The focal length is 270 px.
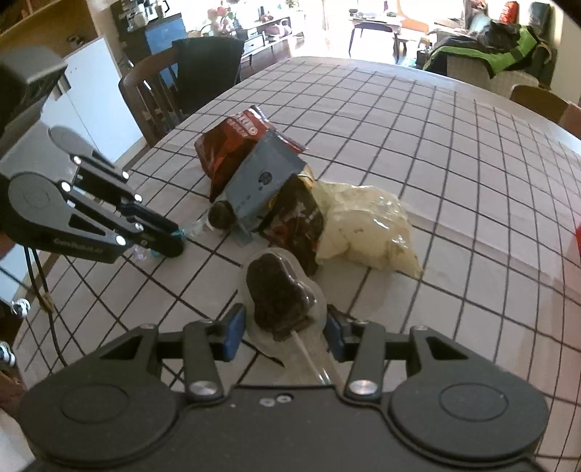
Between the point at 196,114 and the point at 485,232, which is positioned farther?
the point at 196,114

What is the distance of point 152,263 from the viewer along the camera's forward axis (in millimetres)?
221

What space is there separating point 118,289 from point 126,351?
0.173 metres

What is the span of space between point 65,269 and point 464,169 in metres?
0.457

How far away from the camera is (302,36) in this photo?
3183 millimetres

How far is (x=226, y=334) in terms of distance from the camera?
97 millimetres

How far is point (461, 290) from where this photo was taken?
0.559 feet

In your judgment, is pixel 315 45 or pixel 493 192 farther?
pixel 315 45

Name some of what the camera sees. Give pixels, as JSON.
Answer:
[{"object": "dark wooden chair", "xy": [171, 82]}, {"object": "clear wrapper", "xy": [276, 290]}]

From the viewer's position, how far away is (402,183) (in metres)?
0.238

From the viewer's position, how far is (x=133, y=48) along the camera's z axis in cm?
142.2

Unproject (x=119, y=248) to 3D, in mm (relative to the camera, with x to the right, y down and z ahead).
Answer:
(-103, 1, 146)

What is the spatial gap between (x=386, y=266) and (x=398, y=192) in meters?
0.088

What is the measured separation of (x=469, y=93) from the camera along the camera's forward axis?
35.4 centimetres

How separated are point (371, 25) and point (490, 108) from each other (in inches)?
122.45

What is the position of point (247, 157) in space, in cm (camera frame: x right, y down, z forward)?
(-3.4, -7.9, 22.9)

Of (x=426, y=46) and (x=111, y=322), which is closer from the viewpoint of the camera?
(x=111, y=322)

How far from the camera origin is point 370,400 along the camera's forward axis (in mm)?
53
